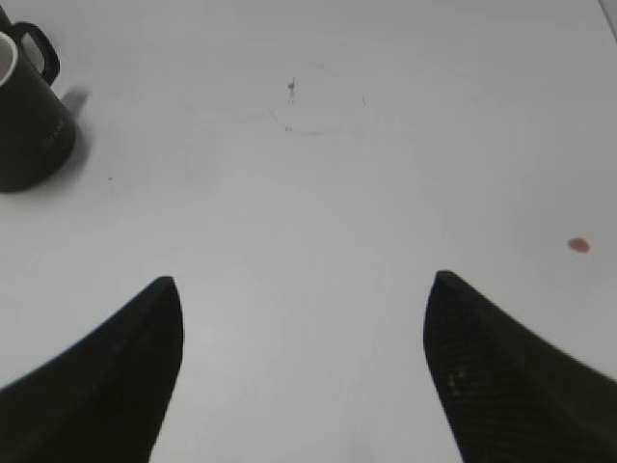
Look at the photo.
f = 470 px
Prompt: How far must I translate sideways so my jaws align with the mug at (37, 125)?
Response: 0.192 m left, more or less.

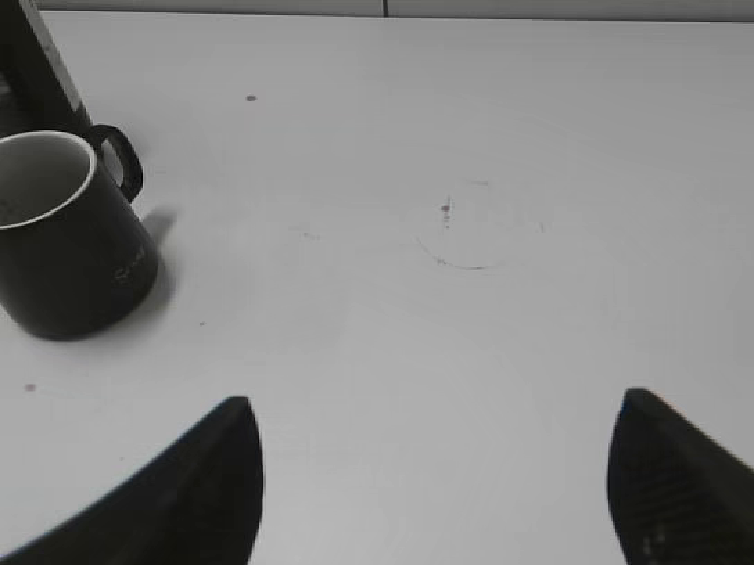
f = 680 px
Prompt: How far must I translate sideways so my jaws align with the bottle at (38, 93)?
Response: 0.251 m left, more or less.

